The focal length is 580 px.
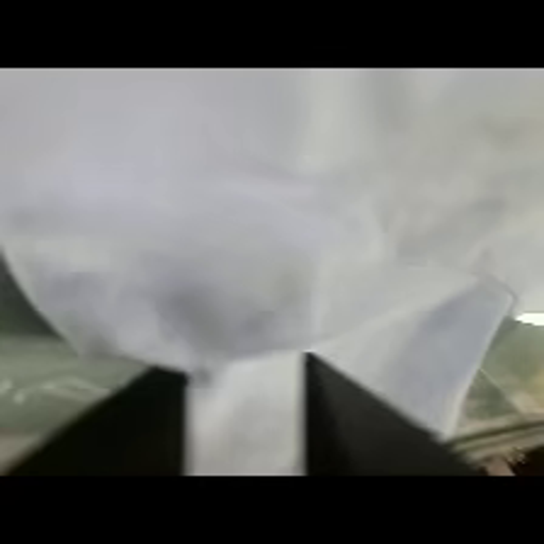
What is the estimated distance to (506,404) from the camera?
0.383 m

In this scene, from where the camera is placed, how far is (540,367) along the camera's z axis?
0.356 meters

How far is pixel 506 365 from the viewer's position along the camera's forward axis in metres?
0.327

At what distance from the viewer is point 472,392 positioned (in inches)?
13.19
